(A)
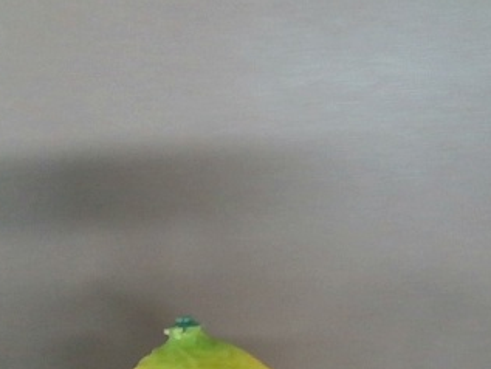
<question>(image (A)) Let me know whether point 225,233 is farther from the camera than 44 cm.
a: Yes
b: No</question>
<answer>b: No</answer>
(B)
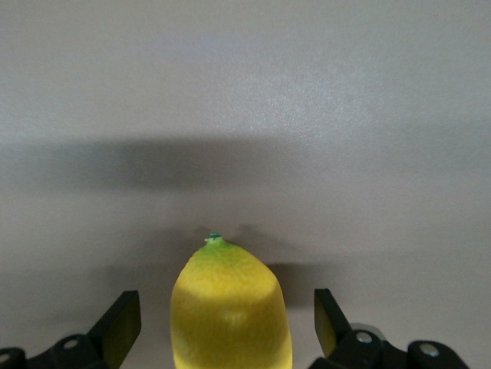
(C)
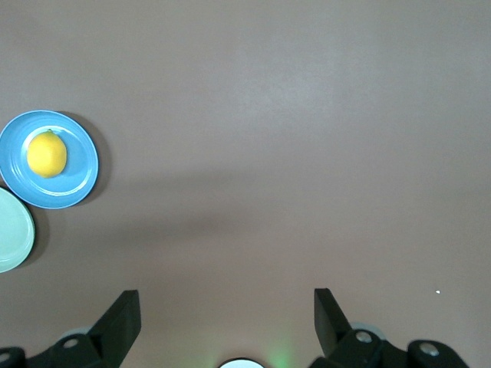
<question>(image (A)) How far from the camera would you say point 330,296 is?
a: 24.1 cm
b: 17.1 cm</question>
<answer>a: 24.1 cm</answer>
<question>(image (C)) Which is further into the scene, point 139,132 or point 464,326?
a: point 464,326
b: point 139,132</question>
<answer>a: point 464,326</answer>
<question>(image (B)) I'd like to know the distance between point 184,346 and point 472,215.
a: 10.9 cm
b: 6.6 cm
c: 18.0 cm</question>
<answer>c: 18.0 cm</answer>
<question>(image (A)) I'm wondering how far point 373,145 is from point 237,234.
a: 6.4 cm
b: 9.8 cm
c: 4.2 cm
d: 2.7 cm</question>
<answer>a: 6.4 cm</answer>
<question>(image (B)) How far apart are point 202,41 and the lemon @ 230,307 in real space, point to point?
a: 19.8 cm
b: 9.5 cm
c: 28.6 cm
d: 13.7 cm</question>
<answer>d: 13.7 cm</answer>
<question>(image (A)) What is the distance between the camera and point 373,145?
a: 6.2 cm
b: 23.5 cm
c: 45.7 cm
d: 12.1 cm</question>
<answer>b: 23.5 cm</answer>
